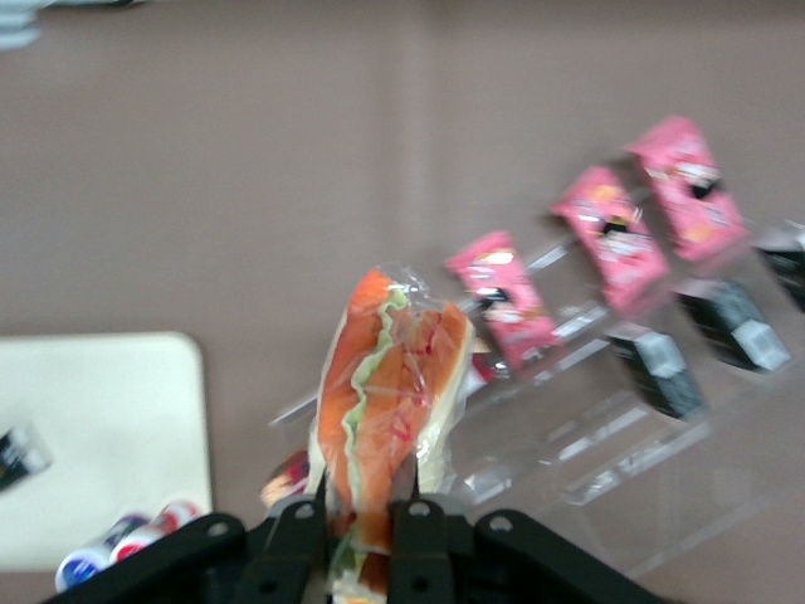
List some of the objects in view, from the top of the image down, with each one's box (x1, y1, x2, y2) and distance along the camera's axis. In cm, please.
- pink snack packet: [628, 116, 748, 262], 43.3 cm
- pink snack packet: [552, 166, 669, 312], 44.1 cm
- clear plastic tray: [452, 205, 805, 576], 51.9 cm
- pink snack packet: [445, 232, 560, 369], 45.1 cm
- black packaged snack: [677, 279, 791, 371], 36.3 cm
- black packaged snack: [608, 322, 704, 419], 36.8 cm
- white tray: [0, 333, 211, 571], 55.4 cm
- black packaged snack: [0, 427, 50, 491], 53.7 cm

